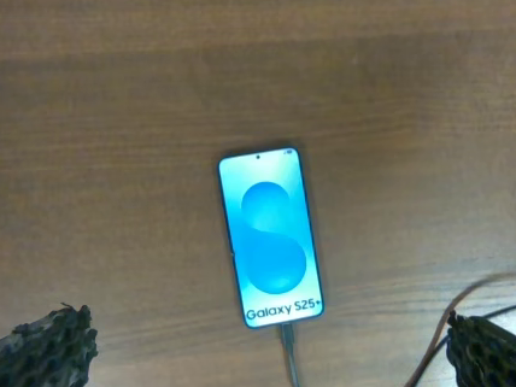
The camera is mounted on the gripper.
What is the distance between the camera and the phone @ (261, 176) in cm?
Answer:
35.3
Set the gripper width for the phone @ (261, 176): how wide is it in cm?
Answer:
7.4
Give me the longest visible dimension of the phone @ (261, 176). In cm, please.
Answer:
15.5
